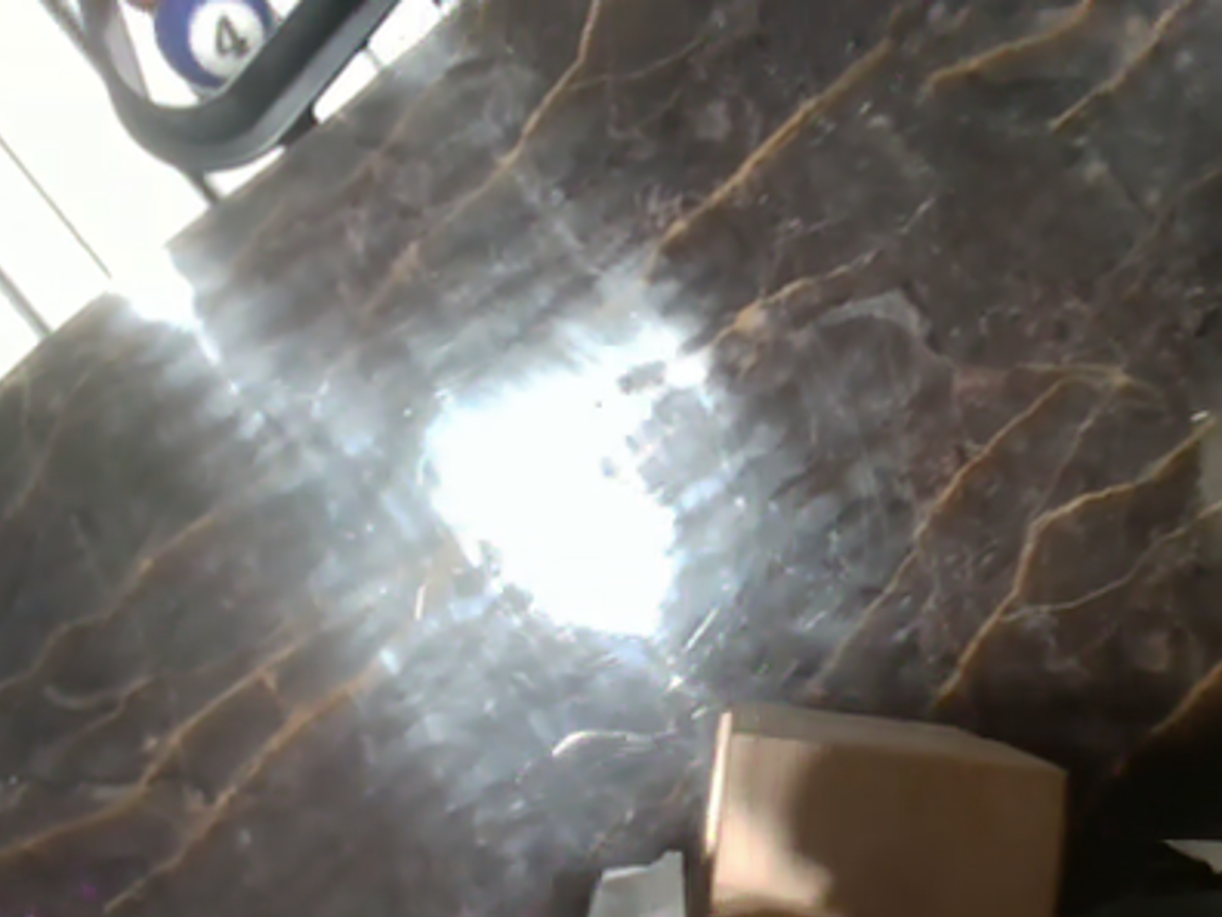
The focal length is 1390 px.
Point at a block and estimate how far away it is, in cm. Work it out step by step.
Location: (881, 819)
Edges: (708, 840), (1057, 881)
Size in the image = √((1057 - 708)² + (881 - 840)²) = 351 px
Real size ≈ 5.0 cm
Depth = focal length × real size / size in the image = 1390 × 5.0 / 351 = 19.8 cm
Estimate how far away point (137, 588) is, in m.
0.297
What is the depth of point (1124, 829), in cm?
29.6
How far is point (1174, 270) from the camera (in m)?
0.299
